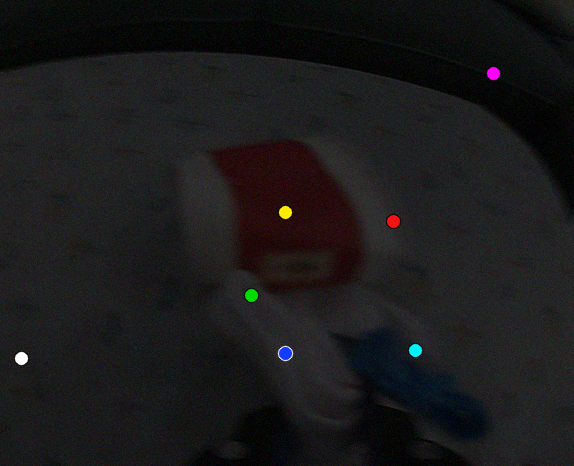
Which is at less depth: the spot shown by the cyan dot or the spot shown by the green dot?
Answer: The spot shown by the green dot
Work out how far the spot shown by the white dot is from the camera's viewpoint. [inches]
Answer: 5.0 inches
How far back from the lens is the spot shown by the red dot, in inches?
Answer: 5.7 inches
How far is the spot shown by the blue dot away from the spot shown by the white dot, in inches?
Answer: 5.0 inches
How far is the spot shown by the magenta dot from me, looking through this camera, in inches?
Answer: 23.6 inches
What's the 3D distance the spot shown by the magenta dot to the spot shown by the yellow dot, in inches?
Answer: 27.7 inches
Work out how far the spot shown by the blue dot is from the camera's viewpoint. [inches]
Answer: 4.1 inches
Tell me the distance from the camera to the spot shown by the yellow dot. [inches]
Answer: 5.2 inches
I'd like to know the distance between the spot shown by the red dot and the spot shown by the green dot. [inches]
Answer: 2.8 inches
